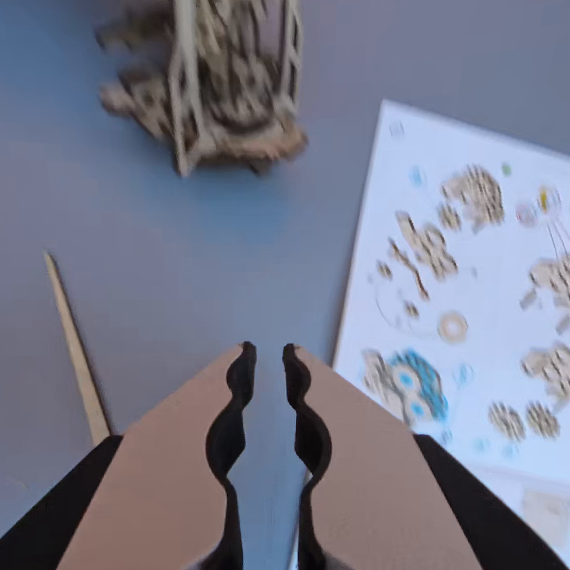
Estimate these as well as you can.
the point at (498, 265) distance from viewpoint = 23 centimeters
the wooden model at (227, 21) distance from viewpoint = 16 centimeters
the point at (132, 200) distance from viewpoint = 21 centimeters
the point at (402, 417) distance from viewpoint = 21 centimeters
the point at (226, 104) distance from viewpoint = 17 centimeters
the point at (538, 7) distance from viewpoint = 25 centimeters
